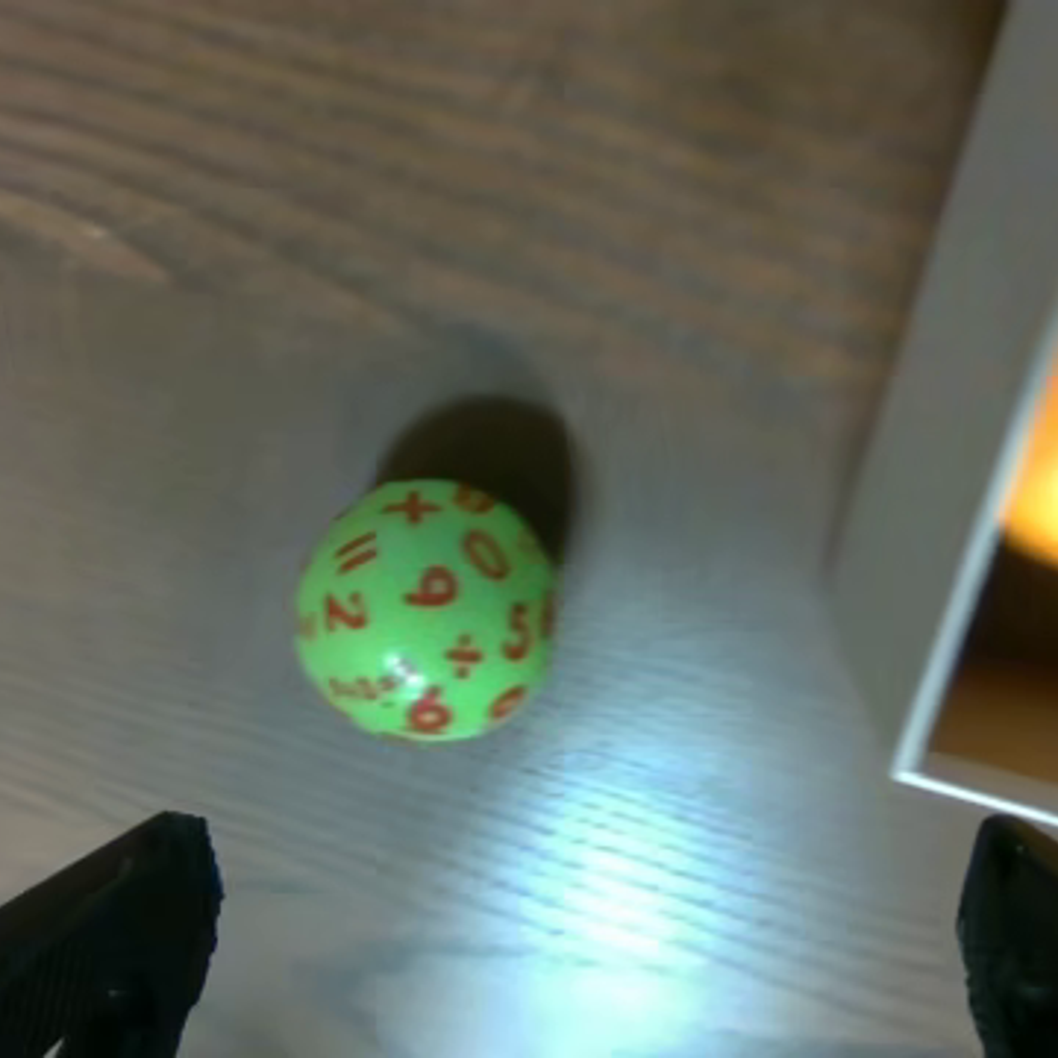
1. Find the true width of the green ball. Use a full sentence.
The true width of the green ball is 60 mm.
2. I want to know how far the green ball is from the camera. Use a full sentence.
The camera is separated from the green ball by 214 mm.
